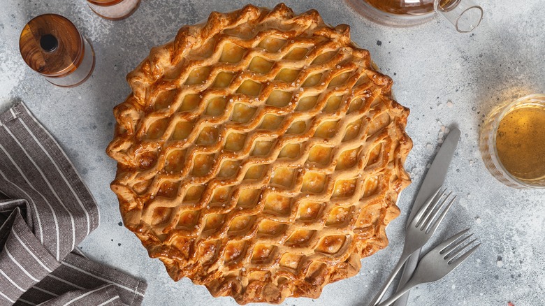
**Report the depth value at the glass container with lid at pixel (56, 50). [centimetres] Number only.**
67.6

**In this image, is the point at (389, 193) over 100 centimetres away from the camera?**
No.

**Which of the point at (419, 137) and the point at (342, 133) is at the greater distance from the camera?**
point at (419, 137)

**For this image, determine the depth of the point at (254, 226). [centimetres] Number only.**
63.2

